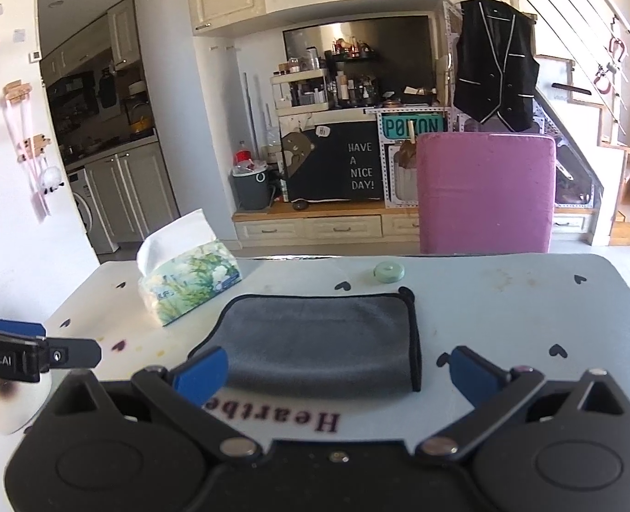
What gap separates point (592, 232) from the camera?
5.619ft

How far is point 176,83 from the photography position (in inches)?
72.37

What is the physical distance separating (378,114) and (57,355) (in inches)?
73.11

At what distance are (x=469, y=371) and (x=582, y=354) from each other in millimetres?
392

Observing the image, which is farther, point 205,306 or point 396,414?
point 205,306

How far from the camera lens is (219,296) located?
1.980ft

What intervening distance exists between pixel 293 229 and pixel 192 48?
135.2 centimetres

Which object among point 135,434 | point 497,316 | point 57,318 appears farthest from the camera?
point 57,318

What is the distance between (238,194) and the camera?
2.300 metres

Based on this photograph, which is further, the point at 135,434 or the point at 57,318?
the point at 57,318

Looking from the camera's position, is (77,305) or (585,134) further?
(585,134)

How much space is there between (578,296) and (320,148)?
1.759 meters

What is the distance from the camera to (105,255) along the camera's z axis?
2721 mm

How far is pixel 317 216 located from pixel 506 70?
140.8 centimetres

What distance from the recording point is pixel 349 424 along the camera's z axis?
345 millimetres

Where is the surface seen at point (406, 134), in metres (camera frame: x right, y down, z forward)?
(0.485, -0.661, 1.728)

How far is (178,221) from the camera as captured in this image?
587 millimetres

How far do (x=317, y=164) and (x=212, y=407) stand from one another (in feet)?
5.977

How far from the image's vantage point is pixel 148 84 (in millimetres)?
1875

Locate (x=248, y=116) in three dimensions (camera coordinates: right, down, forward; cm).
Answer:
(-49.9, -102.1, 234.3)

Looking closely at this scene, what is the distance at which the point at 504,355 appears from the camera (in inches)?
14.92

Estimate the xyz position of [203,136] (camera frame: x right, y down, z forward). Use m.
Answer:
(-0.715, -0.755, 2.002)

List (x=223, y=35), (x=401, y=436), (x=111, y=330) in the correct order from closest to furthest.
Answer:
(x=401, y=436)
(x=111, y=330)
(x=223, y=35)
